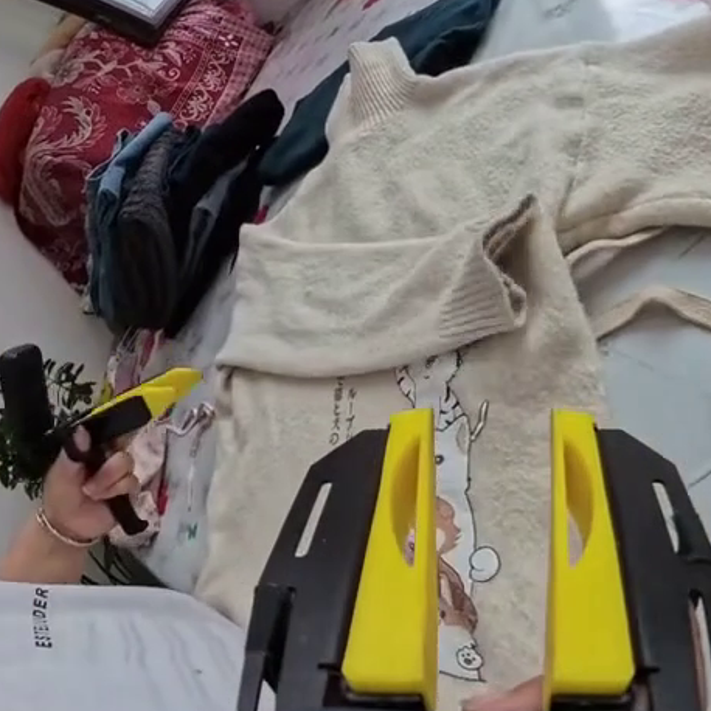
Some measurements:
distance camera to pixel (277, 53) (centimeters): 128
which nearer pixel (697, 149) or pixel (289, 464): pixel (697, 149)
lens-to-pixel (651, 433) distance (centimeters): 19
